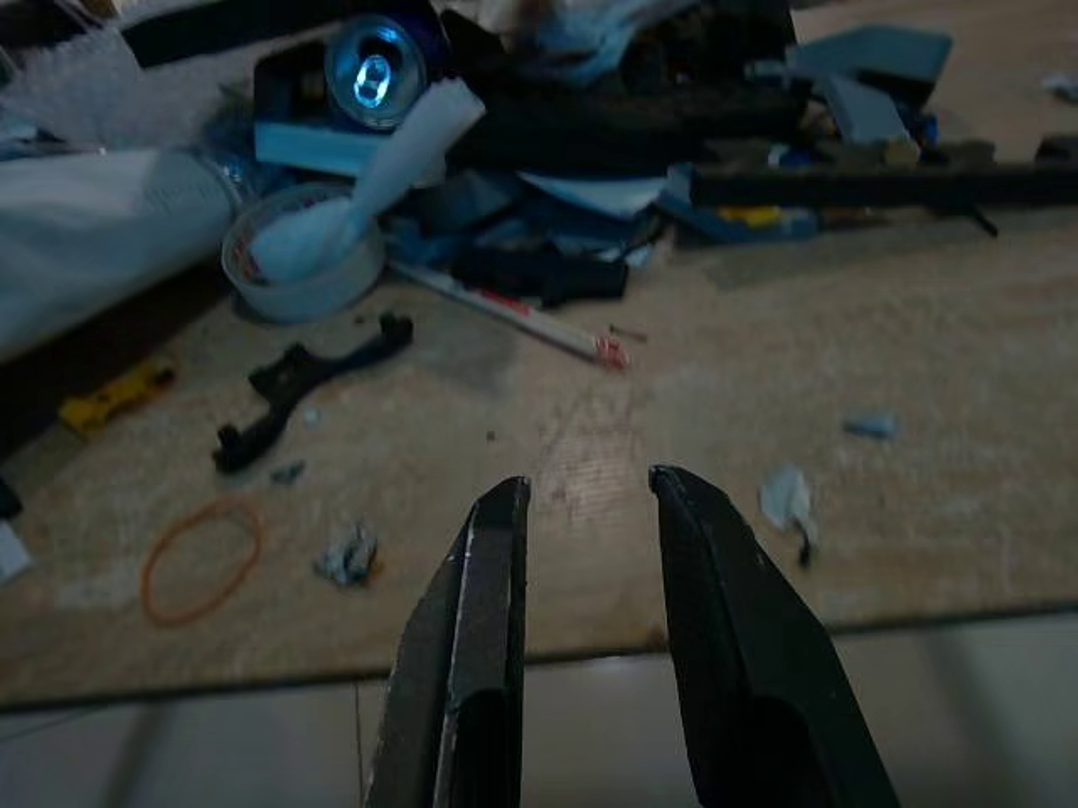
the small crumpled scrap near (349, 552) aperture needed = 2.0 centimeters.
